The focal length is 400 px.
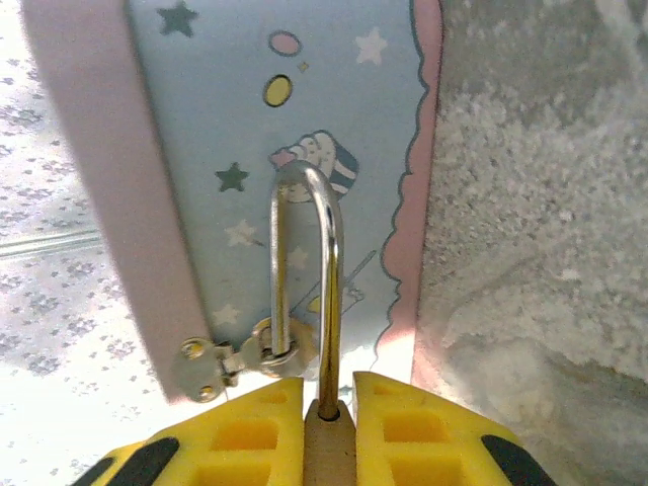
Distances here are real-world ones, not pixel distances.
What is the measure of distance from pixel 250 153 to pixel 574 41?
0.055 meters

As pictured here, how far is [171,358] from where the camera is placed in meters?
0.094

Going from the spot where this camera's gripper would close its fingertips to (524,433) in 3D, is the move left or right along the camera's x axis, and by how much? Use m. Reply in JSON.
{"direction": "right", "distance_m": 0.040}

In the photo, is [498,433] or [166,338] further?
[166,338]

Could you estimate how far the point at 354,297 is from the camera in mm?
103

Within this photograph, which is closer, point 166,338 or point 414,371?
point 166,338

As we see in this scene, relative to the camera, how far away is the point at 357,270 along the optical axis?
100 millimetres

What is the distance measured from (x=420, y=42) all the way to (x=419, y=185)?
0.102ft

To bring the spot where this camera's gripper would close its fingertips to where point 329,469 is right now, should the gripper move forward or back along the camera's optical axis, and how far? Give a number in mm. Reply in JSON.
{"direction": "back", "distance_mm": 23}

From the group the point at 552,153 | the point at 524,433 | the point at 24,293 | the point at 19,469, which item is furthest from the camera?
the point at 24,293

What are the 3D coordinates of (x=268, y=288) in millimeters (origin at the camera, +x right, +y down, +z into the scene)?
(-13, 11, 92)

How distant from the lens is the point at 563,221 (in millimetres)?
61

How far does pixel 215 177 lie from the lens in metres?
0.077

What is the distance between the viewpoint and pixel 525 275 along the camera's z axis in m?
0.071

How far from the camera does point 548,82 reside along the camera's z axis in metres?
0.058

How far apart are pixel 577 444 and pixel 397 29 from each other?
8.1 cm

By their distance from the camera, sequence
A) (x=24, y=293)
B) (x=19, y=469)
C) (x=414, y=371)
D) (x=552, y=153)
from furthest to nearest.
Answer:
(x=24, y=293), (x=19, y=469), (x=414, y=371), (x=552, y=153)

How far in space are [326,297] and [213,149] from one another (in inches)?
1.39

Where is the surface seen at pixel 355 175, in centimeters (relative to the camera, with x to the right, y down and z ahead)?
(0.6, -1.5, 8.6)

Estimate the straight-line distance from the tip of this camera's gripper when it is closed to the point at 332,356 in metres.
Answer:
0.020

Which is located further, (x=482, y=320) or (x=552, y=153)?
(x=482, y=320)

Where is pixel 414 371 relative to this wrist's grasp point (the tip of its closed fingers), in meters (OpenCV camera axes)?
(0.028, 0.006, 0.035)

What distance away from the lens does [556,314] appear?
6.6 cm

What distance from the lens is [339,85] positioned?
76mm

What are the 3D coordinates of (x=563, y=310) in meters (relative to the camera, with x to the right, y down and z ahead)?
(0.039, 0.011, 0.064)

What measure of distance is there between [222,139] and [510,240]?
57 mm
